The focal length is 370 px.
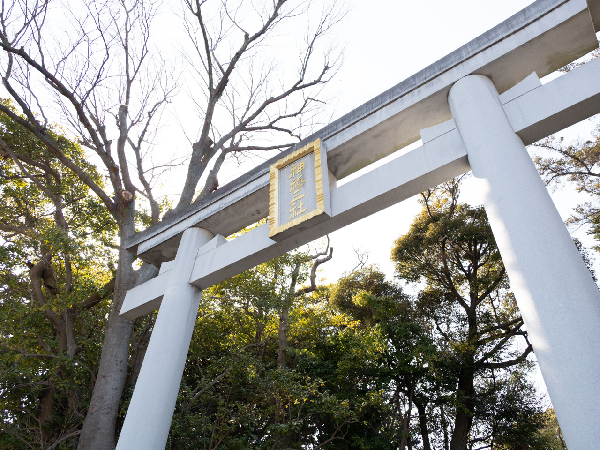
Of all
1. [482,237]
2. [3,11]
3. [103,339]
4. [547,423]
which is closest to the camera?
[3,11]

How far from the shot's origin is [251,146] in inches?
330

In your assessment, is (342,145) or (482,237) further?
(482,237)

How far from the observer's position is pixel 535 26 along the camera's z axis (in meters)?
2.71

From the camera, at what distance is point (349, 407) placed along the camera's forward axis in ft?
27.2

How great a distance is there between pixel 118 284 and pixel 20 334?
1.71m

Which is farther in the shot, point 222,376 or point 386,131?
point 222,376

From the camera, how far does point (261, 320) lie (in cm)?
819

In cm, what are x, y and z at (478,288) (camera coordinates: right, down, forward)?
(521, 186, 1060)

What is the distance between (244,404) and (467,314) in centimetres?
736

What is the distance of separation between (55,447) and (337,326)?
25.3 feet

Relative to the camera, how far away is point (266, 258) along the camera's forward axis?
11.7 feet

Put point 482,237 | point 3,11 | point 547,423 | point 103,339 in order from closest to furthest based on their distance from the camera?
point 3,11 → point 103,339 → point 482,237 → point 547,423

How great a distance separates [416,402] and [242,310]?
541cm

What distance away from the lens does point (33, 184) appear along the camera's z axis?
7.88 metres

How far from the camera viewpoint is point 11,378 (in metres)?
5.32

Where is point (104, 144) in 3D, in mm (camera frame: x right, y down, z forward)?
(-3335, -1377, 6451)

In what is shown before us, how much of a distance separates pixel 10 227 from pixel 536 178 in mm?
8132

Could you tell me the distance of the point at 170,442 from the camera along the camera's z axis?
18.6ft

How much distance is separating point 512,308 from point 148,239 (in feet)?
33.8

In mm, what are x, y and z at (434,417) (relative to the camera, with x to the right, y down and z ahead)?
(3670, 5247, 9988)

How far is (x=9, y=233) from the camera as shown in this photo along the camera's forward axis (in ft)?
26.0

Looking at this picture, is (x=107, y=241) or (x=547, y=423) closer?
(x=107, y=241)
